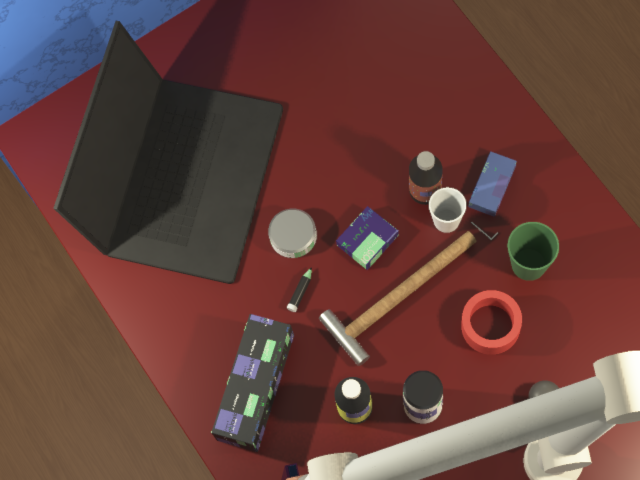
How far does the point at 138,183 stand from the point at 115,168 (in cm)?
7.5

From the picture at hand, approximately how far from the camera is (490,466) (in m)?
2.376

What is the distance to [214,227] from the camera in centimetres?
253.9

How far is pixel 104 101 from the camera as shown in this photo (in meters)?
2.437

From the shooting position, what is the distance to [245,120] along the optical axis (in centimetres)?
260.4

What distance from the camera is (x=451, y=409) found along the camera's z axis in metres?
2.413

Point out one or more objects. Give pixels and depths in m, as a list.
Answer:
- marker (299,291): 2.482 m
- box (492,184): 2.514 m

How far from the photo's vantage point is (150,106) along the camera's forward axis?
2.611 m

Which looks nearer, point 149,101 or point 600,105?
point 149,101

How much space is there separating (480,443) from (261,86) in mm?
961

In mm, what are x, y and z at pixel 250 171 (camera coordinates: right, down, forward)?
(-128, -126, 2570)

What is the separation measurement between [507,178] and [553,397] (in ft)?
2.262

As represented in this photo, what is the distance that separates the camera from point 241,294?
98.67 inches

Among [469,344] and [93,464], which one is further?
[93,464]

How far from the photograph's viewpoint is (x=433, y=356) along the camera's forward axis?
8.023 feet

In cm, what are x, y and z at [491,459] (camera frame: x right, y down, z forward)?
(29.1, 37.3, 238.0)

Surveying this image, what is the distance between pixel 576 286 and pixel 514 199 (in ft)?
0.639

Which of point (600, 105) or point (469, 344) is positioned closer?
point (469, 344)
